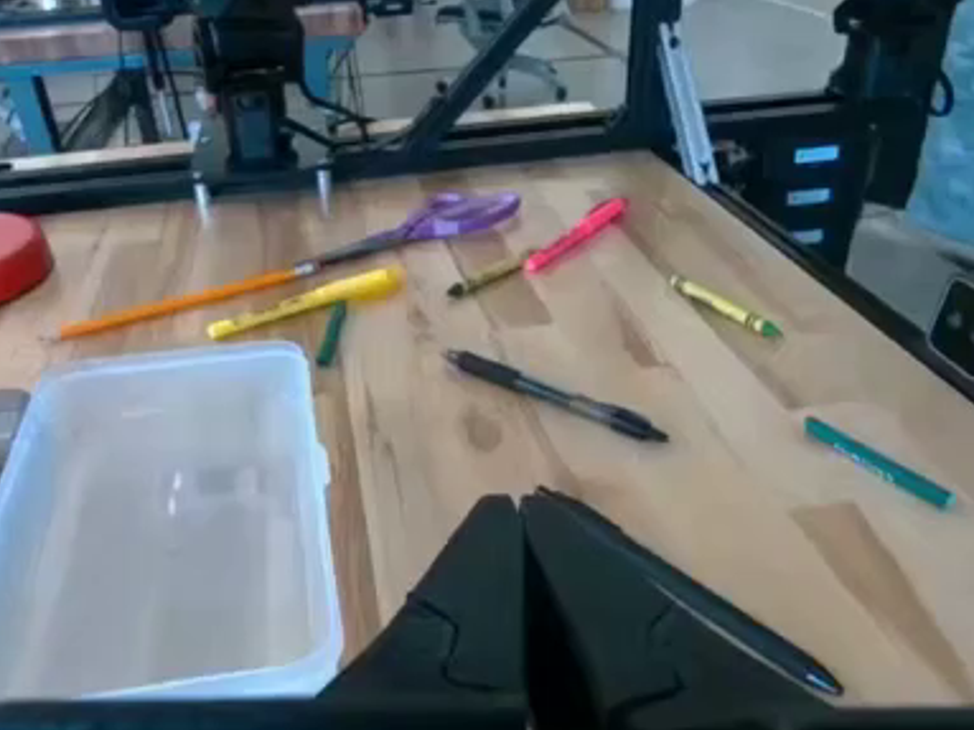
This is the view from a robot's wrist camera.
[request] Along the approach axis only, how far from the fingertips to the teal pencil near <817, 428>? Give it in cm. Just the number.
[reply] 27.8
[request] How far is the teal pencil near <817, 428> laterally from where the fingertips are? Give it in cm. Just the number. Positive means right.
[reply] +16.8
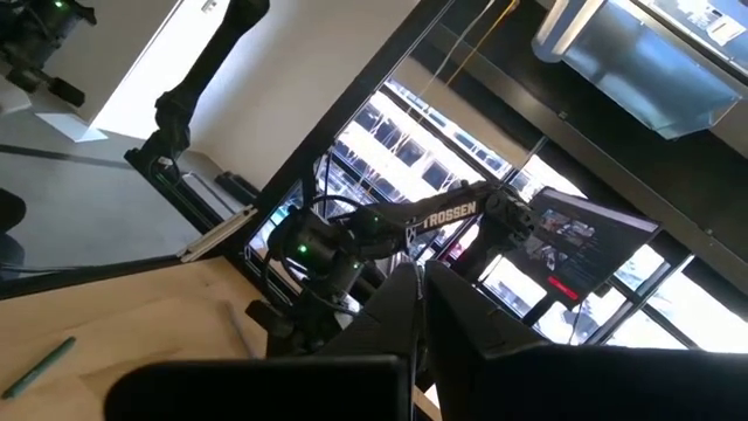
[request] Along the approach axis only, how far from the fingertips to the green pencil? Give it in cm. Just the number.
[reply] 13.7
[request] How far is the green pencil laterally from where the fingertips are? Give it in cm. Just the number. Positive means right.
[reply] -29.8
